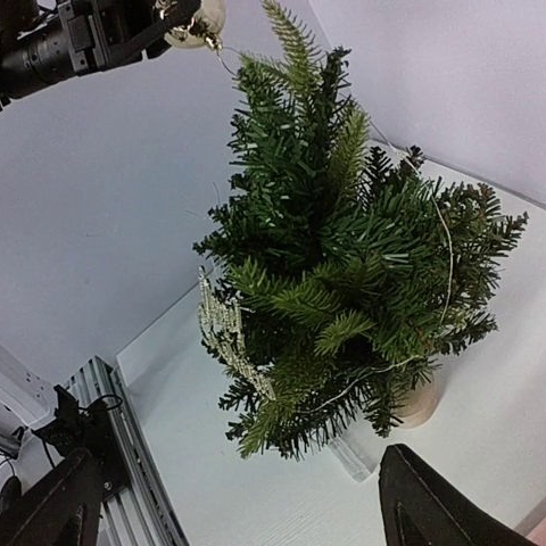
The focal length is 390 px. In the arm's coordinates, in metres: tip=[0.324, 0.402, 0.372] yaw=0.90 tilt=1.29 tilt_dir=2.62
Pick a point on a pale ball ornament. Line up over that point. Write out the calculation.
Pale ball ornament: pixel (203, 31)
Spot straight below the gripper: (407, 539)
Error right in the picture ≈ 0.004 m
Error up in the picture ≈ 0.278 m
Picture right, in the arm's axes = (cos(yaw), sin(yaw)) = (cos(0.90), sin(0.90)) = (0.622, 0.783)
Picture up, in the arm's axes = (-sin(yaw), cos(yaw)) = (-0.783, 0.622)
Move = error right * picture right + error up * picture up = 0.004 * (0.622, 0.783) + 0.278 * (-0.783, 0.622) = (-0.215, 0.176) m
New position = tip + move = (0.324, 0.402) + (-0.215, 0.176) = (0.109, 0.578) m
Length of the move = sqrt((-0.215)^2 + 0.176^2) = 0.278 m
Lined up before the move (within 0.02 m)? 0.278 >= 0.02, so no
